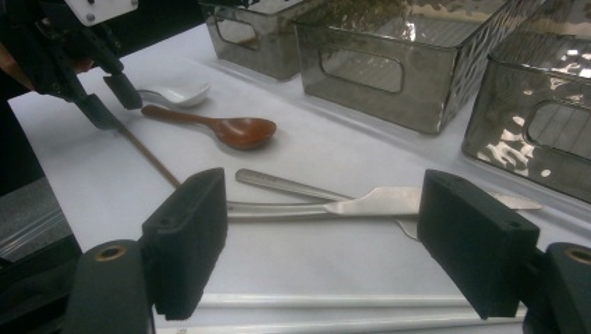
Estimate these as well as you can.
- Please tell me the depth of the surface at (301, 266) as seen from the camera. Answer in centimeters. Tell me briefly.
- Its depth is about 18.7 centimeters.
- Please report how much more distance separates the camera from the surface at (423, 146) than from the surface at (184, 284). Answer in centimeters. Tell me briefly.
- The surface at (423, 146) is 17.8 centimeters farther back.
- distance from camera to the surface at (568, 121), in centimeters? Tell me briefly.
- About 16.7 centimeters from the camera.
- Let me know the depth of the surface at (315, 150). Answer in centimeters. Tell me briefly.
- That's 26.3 centimeters.
- Tell me the distance from the camera to the surface at (495, 238). Answer in centimeters. Tell me briefly.
- Roughly 6.9 centimeters from the viewpoint.
- What is the Euclidean distance between the surface at (271, 78) and the surface at (495, 238), in centimeters? Tell me briefly.
- approx 33.3 centimeters
- What's the z-distance of the surface at (271, 78) from the camera, in centimeters? Tell me briefly.
- 36.8 centimeters from the camera.
